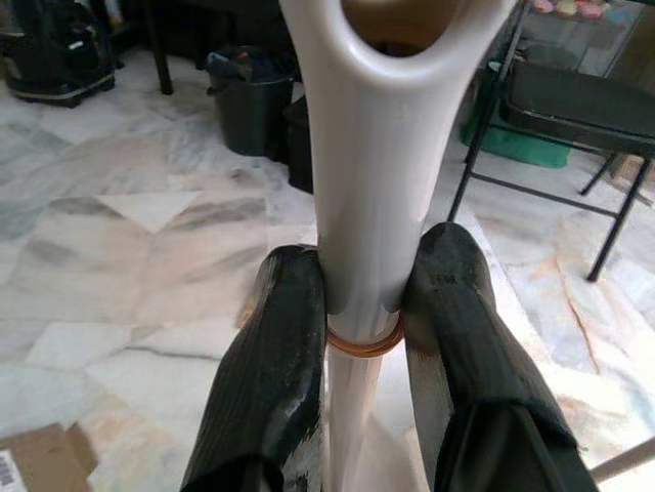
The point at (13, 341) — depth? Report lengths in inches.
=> 32.1 in
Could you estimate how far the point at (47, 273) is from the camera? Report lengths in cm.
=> 92.1 cm
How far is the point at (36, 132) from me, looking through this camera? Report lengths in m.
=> 1.272 m
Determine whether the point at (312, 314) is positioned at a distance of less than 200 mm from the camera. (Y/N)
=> Y
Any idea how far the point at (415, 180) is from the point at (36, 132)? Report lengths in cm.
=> 155.9 cm
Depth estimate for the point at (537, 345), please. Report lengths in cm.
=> 91.7 cm
